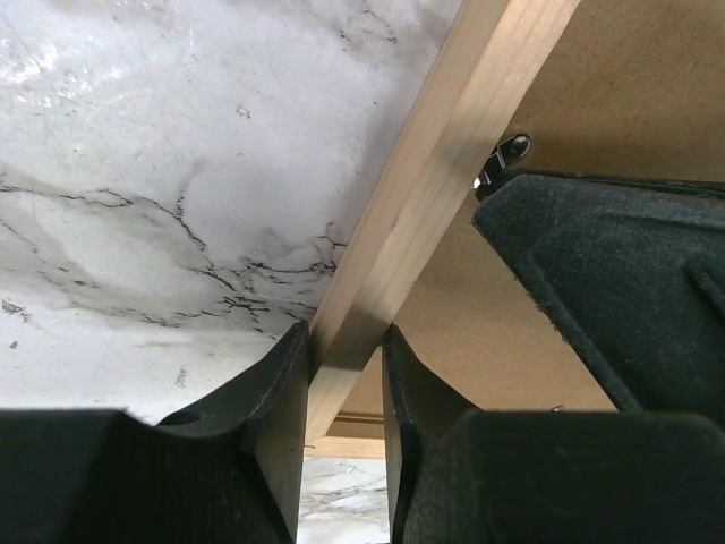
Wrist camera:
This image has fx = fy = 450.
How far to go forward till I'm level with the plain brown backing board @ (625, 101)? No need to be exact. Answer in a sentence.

Looking down the gripper's axis, the fingertips are behind the plain brown backing board @ (625, 101) by 27 mm.

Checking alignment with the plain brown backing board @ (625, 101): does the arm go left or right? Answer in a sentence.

The plain brown backing board @ (625, 101) is positioned to the gripper's right.

